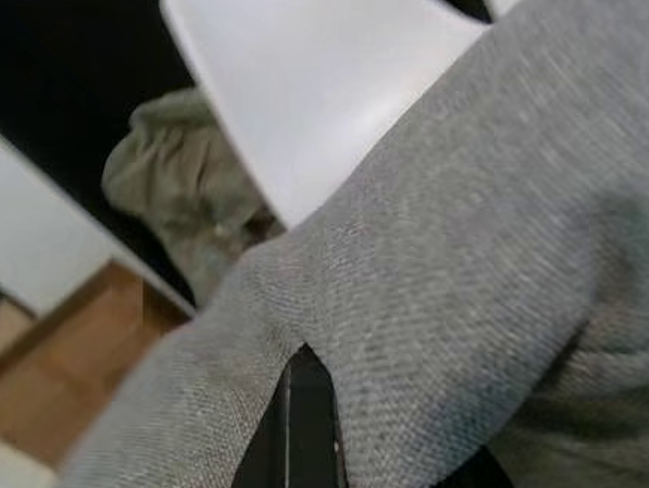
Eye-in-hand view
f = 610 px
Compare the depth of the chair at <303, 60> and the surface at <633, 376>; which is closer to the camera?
the surface at <633, 376>
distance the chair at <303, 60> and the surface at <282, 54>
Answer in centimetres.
about 3.3 cm
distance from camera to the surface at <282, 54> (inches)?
about 37.0 in
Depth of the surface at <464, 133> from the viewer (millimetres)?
about 85 mm
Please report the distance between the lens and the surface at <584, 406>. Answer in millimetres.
about 88 mm
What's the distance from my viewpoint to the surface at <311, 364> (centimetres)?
about 8.5 cm
